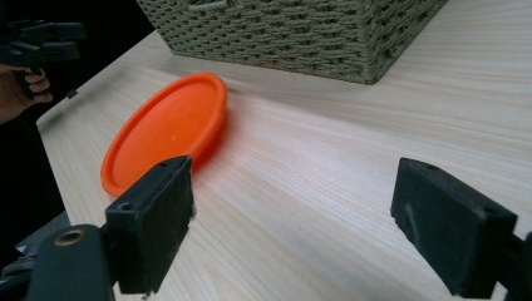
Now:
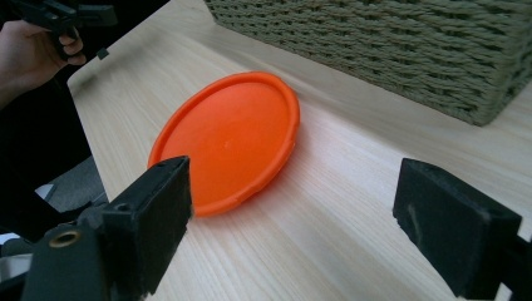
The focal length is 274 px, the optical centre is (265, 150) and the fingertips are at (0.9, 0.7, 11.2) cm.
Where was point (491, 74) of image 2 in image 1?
[357, 34]
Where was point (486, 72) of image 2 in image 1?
[354, 33]
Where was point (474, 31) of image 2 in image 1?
[337, 3]
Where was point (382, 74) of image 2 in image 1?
[296, 60]
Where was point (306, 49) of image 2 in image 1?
[241, 55]
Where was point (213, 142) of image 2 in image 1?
[162, 139]
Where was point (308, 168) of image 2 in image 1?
[239, 142]
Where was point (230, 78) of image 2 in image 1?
[173, 84]
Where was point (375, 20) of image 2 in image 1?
[278, 14]
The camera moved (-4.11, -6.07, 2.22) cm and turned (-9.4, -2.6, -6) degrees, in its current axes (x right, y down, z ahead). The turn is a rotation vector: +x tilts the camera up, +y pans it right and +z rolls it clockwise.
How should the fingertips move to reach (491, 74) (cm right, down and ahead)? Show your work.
In image 1: (357, 34)
Lens distortion: small
Without the rotation = (357, 34) rotated by (9.4, 2.6, 6) degrees = (395, -14)
Parallax in x = 395 - 491 = -96 px
Pixels from centre = 395 - 265 = 130 px
Depth = (focal length * move right - pixels from centre * move ahead) / parallax = (274 * (-4.11) - 130 * 2.22) / (-96) = (-1126.14 - 288.6) / (-96) = -1414.74 / (-96) = 14.7 cm
Right of the camera = (x - centre x) * depth / focal length = (491 - 265) * 14.7 / 274 = 12.1 cm
Down from the camera = (y - centre y) * depth / focal length = (74 - 150) * 14.7 / 274 = -4.1 cm
Offset = (right, down, depth) - fingertips = (12.1, -4.1, 14.7) - (0.9, 0.7, 11.2) = (11.2, -4.8, 3.5) cm
Between the fingers? no
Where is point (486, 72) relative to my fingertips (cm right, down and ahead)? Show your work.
In image 1: (354, 33)
Lens distortion: small
Without the rotation = (354, 33) rotated by (9.4, 2.6, 6) degrees = (392, -15)
Parallax in x = 392 - 486 = -94 px
Pixels from centre = 392 - 265 = 127 px
Depth = (focal length * move right - pixels from centre * move ahead) / parallax = (274 * (-4.11) - 127 * 2.22) / (-94) = (-1126.14 - 281.94) / (-94) = -1408.08 / (-94) = 15.0 cm
Right of the camera = (x - centre x) * depth / focal length = (486 - 265) * 15.0 / 274 = 12.1 cm
Down from the camera = (y - centre y) * depth / focal length = (72 - 150) * 15.0 / 274 = -4.3 cm
Offset = (right, down, depth) - fingertips = (12.1, -4.3, 15.0) - (0.9, 0.7, 11.2) = (11.2, -5.0, 3.8) cm
Between the fingers? no
